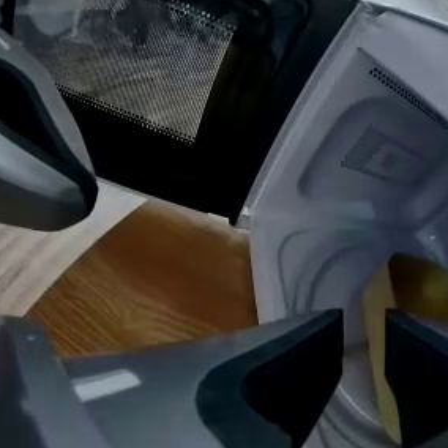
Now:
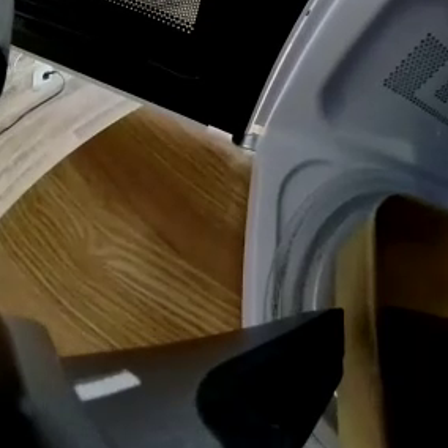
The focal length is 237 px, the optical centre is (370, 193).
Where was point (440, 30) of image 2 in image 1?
[377, 124]
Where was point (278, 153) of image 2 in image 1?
[271, 229]
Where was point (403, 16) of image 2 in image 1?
[350, 121]
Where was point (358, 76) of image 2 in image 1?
[324, 164]
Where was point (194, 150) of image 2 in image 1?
[198, 234]
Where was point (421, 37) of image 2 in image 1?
[364, 129]
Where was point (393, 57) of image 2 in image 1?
[347, 146]
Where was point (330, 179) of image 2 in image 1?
[313, 242]
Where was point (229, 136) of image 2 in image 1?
[225, 219]
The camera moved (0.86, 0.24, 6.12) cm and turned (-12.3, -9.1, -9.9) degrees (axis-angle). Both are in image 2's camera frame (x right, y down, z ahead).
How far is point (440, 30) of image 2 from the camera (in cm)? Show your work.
Same point in image 1: (377, 124)
Lens distortion: too large to triangulate
Depth by eye ≈ 14.1 cm
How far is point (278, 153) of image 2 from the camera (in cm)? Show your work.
Same point in image 1: (271, 229)
Lens distortion: small
With the camera's turn undone = (271, 229) rotated by (12.3, 9.1, 9.9) degrees = (313, 164)
Shift in x = 313 - 278 = 35 px
Pixels from centre = 313 - 370 = -57 px
Depth = (focal length · move right - pixels from centre · move ahead) / shift = (237 · 0.86 - (-57) · 6.12) / 35 = (203.82 - (-348.84)) / 35 = 552.66 / 35 = 15.8 cm
